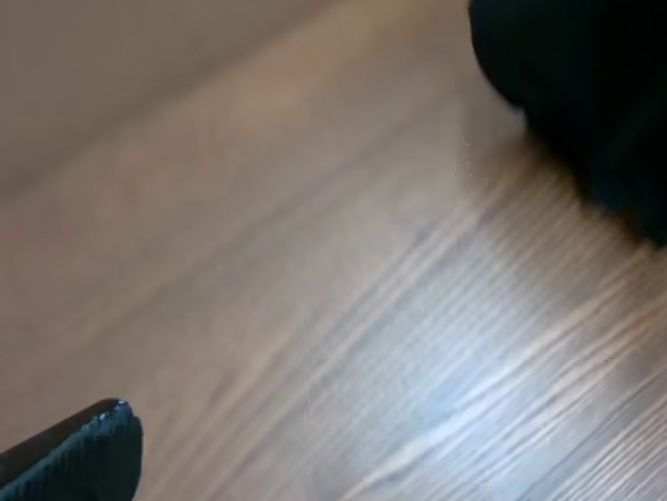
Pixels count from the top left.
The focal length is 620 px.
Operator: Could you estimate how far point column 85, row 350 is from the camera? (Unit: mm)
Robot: 501 millimeters
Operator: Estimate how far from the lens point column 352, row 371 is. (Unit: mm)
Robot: 457 millimeters
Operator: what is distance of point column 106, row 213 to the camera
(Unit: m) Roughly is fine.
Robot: 0.55 meters
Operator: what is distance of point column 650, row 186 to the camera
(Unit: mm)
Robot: 431 millimeters
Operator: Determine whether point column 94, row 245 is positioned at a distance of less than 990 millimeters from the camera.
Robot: yes
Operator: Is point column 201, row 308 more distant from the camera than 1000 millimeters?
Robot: no
